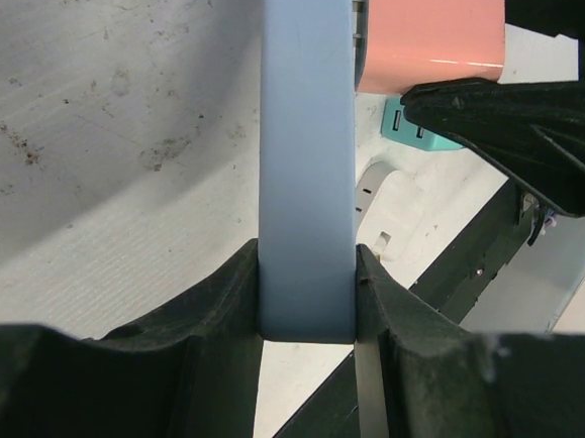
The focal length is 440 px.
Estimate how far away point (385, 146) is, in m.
0.284
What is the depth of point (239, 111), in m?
0.198
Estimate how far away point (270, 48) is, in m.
0.122
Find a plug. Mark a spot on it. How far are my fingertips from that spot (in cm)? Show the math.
Where the fingertips would meet: at (309, 251), depth ≈ 14.9 cm
Plug: at (429, 19), depth ≈ 12.7 cm
Ahead = object depth - fingertip depth = 12.7 - 14.9 = -2.2 cm
Right of the fingertips ≈ 3.6 cm
Down from the fingertips ≈ -7.0 cm
Distance = sqrt(ahead^2 + right^2 + down^2) = sqrt((-2.2)^2 + 3.6^2 + (-7.0)^2) = 8.2 cm
